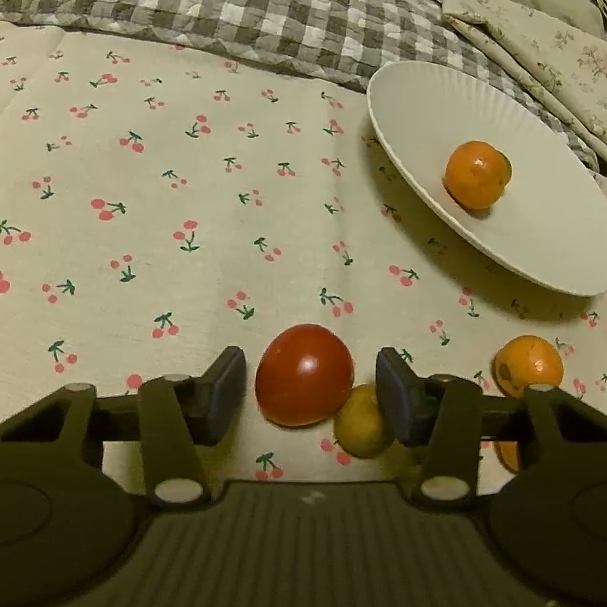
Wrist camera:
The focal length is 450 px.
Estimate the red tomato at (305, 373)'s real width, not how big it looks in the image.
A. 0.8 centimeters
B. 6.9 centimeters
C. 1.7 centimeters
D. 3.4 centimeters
D.
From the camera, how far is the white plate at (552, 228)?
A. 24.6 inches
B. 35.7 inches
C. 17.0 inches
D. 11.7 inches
D.
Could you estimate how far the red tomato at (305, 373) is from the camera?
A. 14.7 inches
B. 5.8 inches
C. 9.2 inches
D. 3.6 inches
B.
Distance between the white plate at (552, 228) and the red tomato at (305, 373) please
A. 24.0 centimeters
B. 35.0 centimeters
A.
